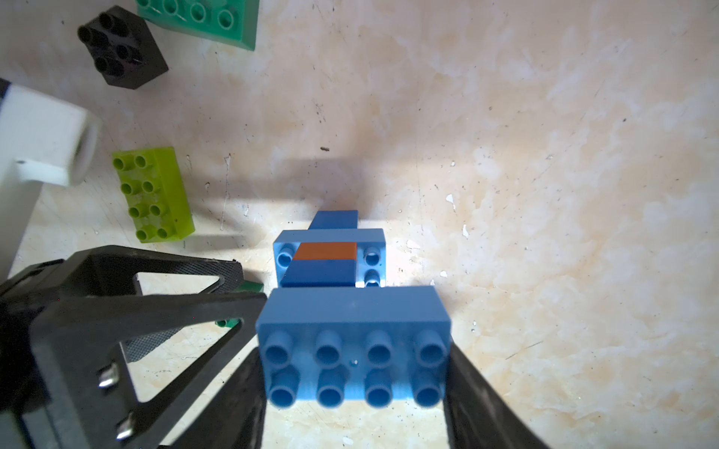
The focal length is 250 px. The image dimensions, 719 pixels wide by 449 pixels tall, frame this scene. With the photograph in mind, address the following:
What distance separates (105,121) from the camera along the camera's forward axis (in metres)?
0.19

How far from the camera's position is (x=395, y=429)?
0.835 ft

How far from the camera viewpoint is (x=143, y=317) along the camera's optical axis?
0.319 feet

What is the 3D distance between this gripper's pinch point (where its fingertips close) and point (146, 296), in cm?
8.8

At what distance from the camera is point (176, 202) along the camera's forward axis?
0.19m

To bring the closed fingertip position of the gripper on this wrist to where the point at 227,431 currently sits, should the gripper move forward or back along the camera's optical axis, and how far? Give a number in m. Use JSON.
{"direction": "back", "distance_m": 0.027}

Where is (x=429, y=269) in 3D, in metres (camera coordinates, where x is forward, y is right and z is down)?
(0.205, 0.064, 0.040)

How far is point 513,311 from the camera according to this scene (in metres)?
0.21

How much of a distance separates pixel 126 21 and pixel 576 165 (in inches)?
12.01

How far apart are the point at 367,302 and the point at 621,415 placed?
12.64 inches

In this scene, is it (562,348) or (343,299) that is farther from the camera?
(562,348)

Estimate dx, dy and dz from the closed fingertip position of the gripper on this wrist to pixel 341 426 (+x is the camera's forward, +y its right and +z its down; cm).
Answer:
(16.2, -1.1, 15.1)

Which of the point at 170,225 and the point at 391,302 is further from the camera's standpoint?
the point at 170,225

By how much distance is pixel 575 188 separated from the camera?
0.596ft

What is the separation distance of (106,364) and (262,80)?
0.532 feet

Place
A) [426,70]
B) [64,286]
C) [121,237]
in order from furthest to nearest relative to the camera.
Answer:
[121,237]
[426,70]
[64,286]

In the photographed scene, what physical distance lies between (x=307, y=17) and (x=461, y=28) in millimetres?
98

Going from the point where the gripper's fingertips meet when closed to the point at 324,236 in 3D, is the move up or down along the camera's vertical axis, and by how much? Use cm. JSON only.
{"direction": "up", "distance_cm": 4.0}

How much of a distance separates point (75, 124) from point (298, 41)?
12.4cm

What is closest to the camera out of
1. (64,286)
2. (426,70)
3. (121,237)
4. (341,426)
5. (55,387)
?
(55,387)

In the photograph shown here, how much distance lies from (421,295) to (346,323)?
0.099 ft

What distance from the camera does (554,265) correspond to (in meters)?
0.20

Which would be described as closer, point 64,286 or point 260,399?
point 260,399

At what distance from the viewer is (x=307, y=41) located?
16.5cm

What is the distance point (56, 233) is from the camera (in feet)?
0.70

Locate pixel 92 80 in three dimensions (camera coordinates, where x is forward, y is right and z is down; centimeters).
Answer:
(17.8, -18.4, -9.0)

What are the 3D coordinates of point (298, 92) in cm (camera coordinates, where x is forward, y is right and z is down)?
(17.4, -3.7, -7.9)
